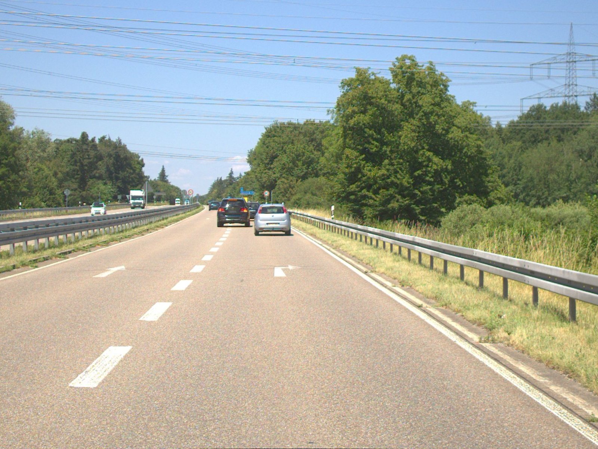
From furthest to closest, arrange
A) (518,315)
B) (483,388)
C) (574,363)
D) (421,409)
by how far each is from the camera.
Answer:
(518,315) → (574,363) → (483,388) → (421,409)

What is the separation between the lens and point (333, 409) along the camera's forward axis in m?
9.47

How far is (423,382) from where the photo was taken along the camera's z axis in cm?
1097

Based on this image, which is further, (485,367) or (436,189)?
(436,189)

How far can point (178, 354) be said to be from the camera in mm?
12885

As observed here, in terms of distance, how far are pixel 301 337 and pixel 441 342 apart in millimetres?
1601

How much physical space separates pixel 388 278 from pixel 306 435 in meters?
17.2

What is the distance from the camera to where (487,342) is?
46.1ft

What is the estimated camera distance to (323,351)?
43.0ft

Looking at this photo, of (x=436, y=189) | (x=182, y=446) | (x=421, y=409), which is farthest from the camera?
(x=436, y=189)

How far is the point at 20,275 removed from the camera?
87.7 ft

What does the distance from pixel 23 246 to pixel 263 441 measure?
28.1 meters

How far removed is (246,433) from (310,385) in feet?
7.74

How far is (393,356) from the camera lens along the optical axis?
1283cm

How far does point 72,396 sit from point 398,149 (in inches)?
2697

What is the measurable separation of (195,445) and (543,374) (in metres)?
4.43

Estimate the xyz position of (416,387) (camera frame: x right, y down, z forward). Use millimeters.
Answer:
(967, 1332, 10572)

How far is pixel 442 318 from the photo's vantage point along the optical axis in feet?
55.2

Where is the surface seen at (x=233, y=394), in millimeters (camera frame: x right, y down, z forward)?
(-523, 1346, 10241)

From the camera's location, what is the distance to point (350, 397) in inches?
396

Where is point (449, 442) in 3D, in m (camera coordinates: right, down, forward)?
(0.97, 1.39, 8.25)
